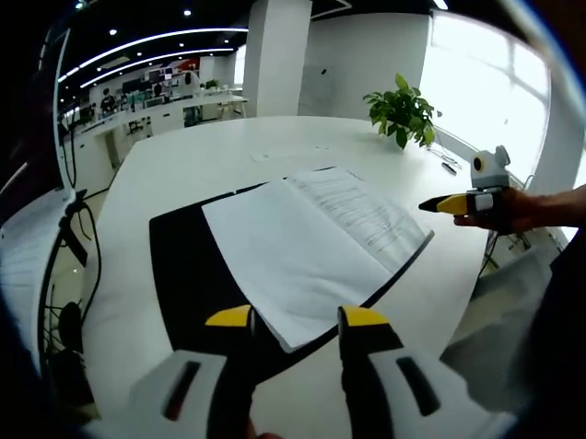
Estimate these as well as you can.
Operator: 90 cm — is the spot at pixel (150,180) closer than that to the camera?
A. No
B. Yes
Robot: B. Yes
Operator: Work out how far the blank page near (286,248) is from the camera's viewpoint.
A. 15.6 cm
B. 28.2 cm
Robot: B. 28.2 cm
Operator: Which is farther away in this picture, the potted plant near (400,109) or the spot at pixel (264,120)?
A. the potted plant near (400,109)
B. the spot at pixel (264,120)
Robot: B. the spot at pixel (264,120)
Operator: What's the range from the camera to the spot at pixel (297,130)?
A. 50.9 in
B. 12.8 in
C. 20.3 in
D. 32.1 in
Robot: D. 32.1 in
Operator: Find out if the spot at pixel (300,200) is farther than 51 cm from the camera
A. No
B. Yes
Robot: A. No
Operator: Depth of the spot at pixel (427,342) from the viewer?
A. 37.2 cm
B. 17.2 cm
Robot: B. 17.2 cm
